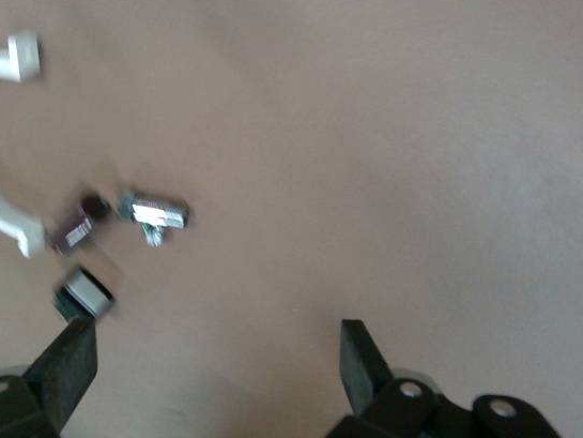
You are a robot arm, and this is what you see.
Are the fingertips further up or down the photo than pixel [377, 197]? down
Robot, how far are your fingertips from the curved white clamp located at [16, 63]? 10.6 inches
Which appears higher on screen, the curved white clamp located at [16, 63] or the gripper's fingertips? the curved white clamp located at [16, 63]
